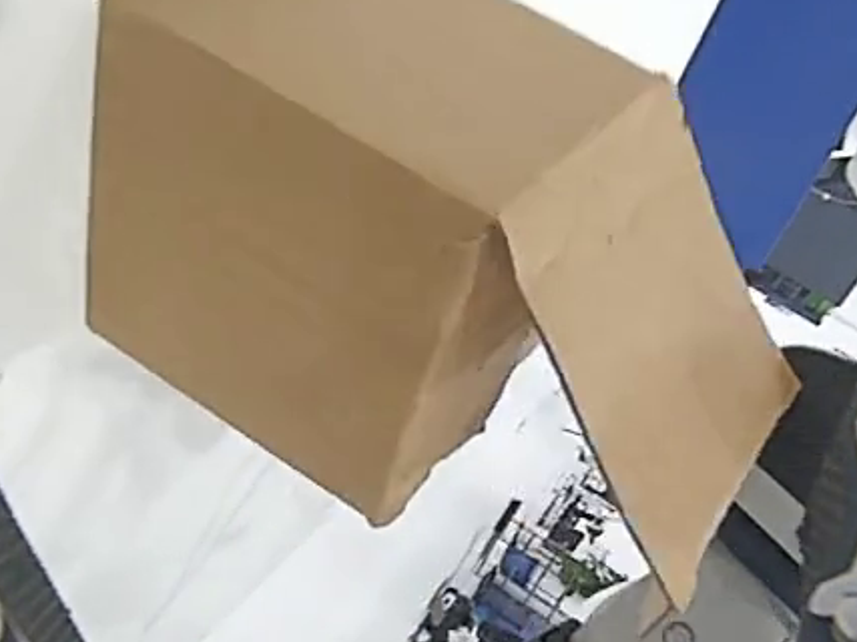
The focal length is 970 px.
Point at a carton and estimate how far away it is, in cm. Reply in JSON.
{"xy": [314, 245], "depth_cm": 16.6}
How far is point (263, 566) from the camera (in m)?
0.460
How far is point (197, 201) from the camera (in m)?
0.174
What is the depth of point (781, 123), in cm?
107.6
